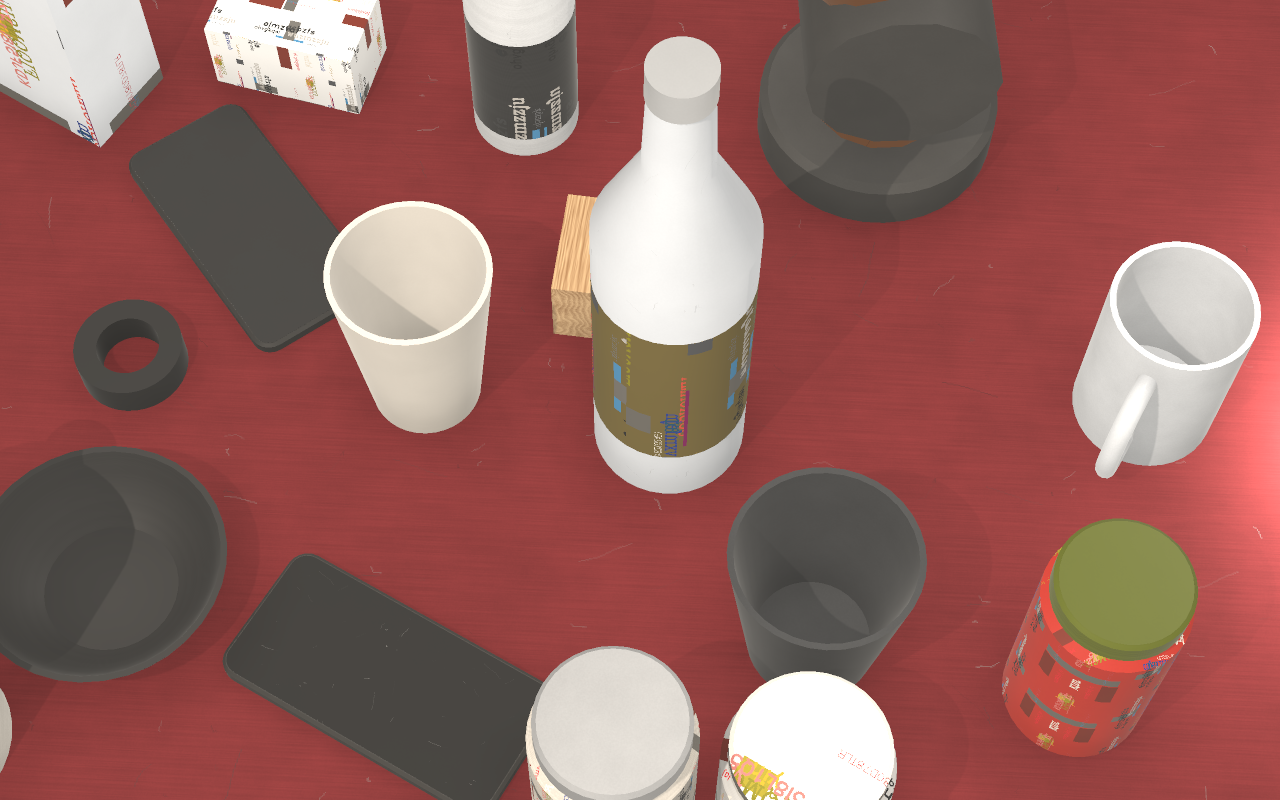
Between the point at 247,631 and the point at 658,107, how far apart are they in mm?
358

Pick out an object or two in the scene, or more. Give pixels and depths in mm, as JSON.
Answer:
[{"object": "bowl", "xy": [105, 563], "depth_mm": 1072}]

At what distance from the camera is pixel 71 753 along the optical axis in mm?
1030

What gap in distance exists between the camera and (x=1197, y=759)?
40.62 inches

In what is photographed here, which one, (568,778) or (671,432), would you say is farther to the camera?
(671,432)

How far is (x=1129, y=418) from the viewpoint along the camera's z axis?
3.360 feet

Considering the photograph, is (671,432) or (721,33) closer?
(671,432)

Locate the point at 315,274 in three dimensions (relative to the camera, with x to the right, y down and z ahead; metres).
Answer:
(-0.170, -0.066, 1.146)

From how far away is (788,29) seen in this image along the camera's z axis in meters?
1.234

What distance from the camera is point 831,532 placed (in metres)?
1.032

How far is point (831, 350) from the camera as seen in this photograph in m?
1.136

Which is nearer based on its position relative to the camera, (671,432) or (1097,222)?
(671,432)

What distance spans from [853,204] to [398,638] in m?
0.334

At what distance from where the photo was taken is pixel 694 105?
0.847 m

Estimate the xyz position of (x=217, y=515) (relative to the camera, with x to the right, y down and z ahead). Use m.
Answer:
(-0.203, 0.055, 1.049)

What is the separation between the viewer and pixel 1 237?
1.166 metres

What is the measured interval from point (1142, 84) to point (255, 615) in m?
0.567

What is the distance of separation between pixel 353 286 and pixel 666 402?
0.557 feet
